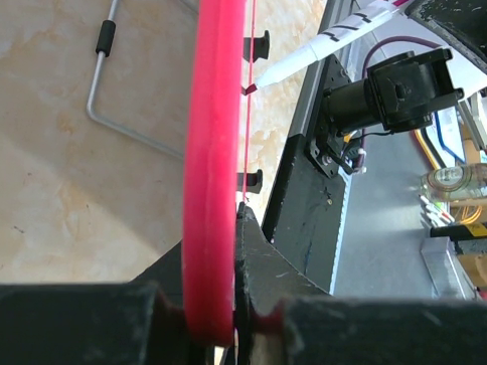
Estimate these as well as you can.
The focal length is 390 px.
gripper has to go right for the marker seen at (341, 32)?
yep

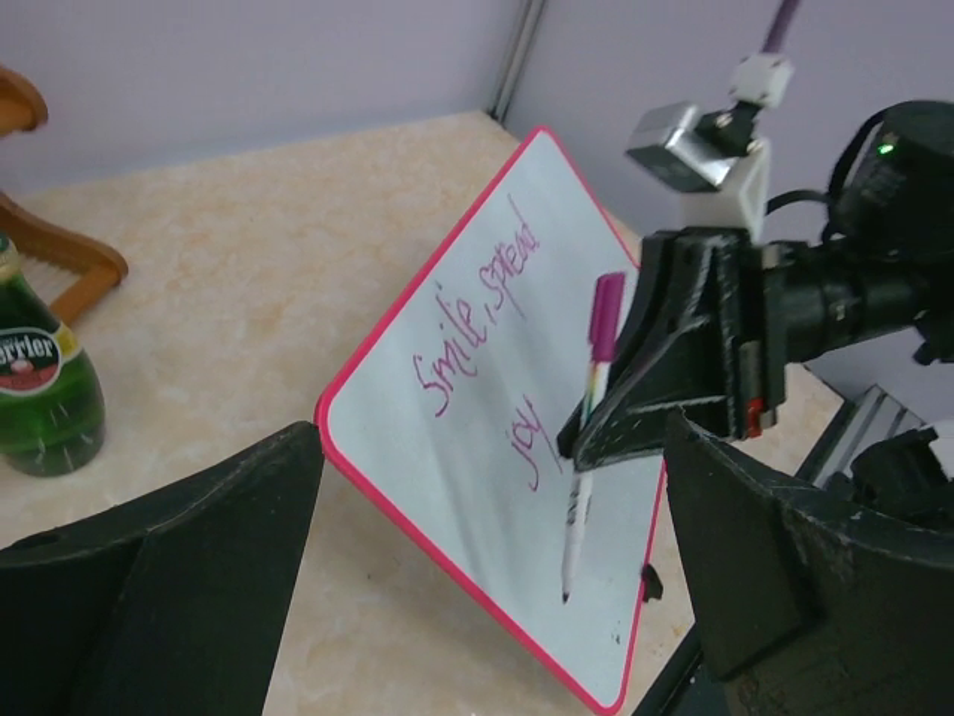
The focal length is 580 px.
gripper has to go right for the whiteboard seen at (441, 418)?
nope

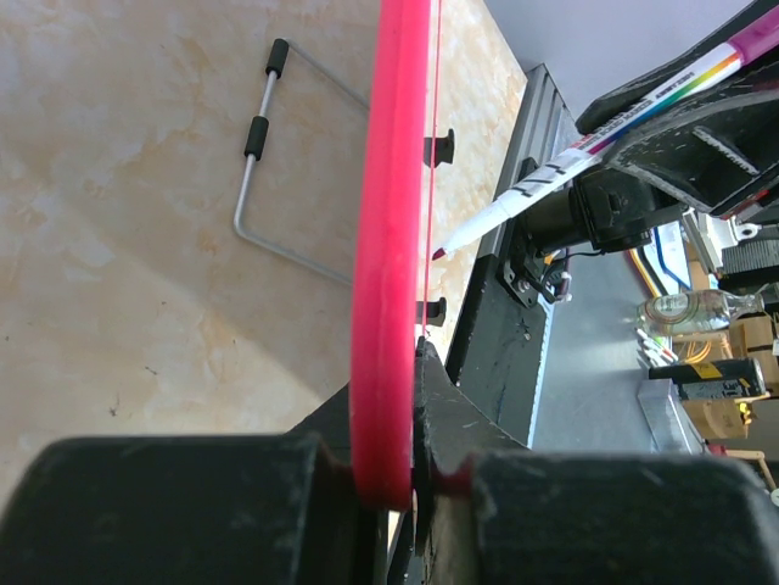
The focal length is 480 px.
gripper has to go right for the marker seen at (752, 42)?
yep

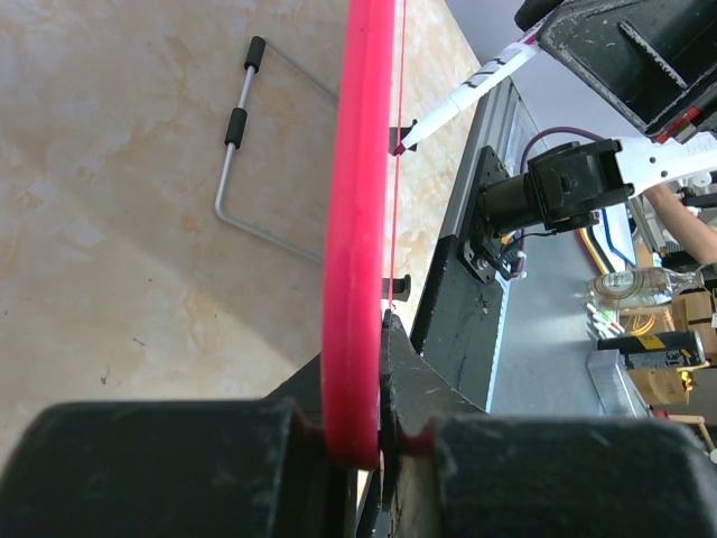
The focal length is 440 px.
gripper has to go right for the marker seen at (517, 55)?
yep

